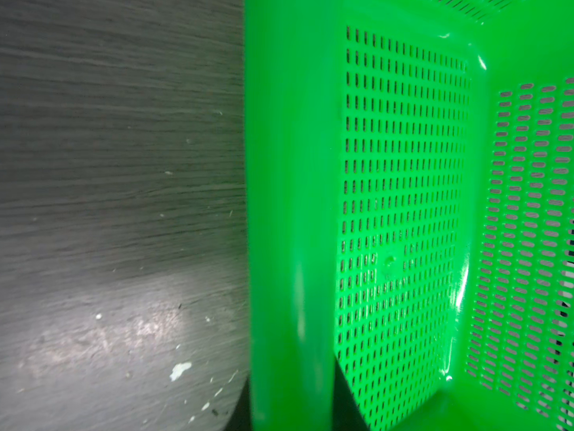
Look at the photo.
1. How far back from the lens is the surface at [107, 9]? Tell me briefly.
10.5 centimetres, roughly.
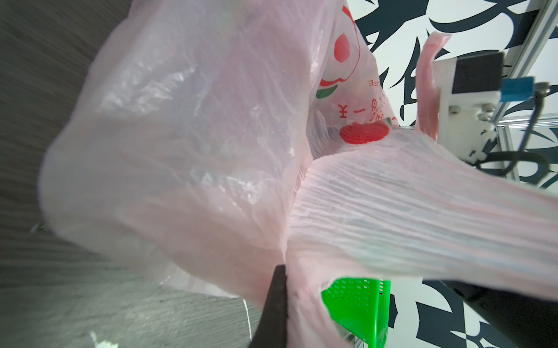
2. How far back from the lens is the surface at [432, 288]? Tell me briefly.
68.2 centimetres, roughly.
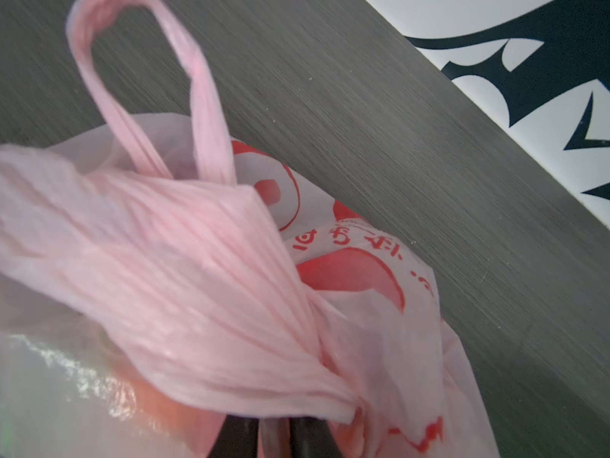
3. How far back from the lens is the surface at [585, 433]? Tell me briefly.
26.4 centimetres, roughly.
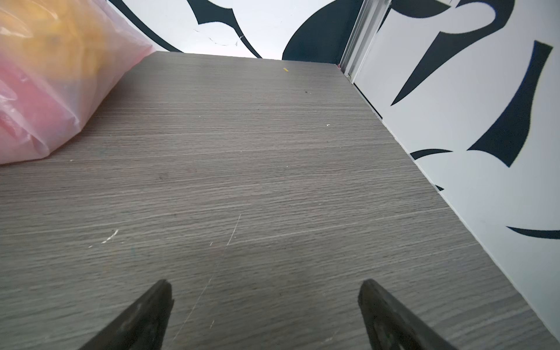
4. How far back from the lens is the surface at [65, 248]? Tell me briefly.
13.7 centimetres, roughly.
